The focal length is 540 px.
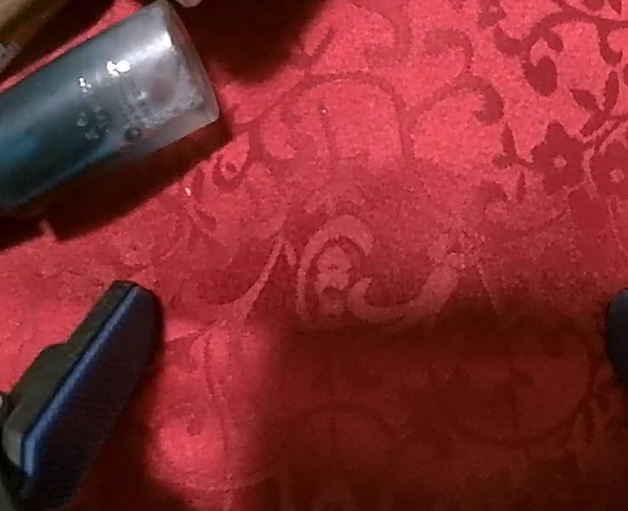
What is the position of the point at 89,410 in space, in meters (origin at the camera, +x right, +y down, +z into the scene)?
(-0.040, 0.029, 0.088)

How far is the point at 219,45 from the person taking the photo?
0.362 feet

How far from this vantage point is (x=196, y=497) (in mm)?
106

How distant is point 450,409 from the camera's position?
10.4 centimetres

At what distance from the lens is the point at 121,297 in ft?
0.339

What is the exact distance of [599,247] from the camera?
0.103m

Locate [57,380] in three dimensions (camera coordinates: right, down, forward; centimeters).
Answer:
(-4.3, 2.3, 8.3)

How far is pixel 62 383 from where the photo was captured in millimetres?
83

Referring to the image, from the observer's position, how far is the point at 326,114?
108 millimetres

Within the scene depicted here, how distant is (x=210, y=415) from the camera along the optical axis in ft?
0.352
